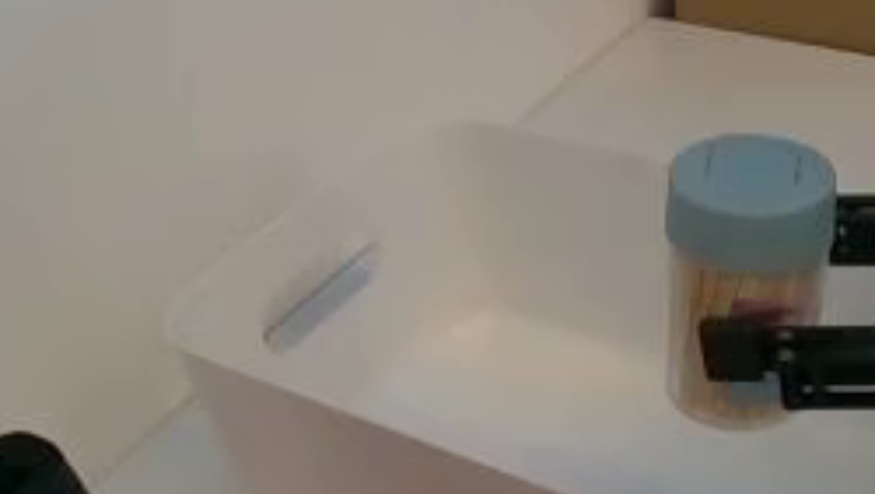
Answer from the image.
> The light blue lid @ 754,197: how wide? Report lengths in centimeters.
In reality, the light blue lid @ 754,197 is 4.7 cm wide.
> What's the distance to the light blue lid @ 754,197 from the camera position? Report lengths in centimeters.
From the lens, the light blue lid @ 754,197 is about 39.7 cm away.
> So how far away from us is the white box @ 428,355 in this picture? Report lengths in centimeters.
From where the picture was taken, the white box @ 428,355 is about 67.8 cm away.
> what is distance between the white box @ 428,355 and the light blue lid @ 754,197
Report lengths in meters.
Measured in 3D, the distance from the white box @ 428,355 to the light blue lid @ 754,197 is 0.314 m.
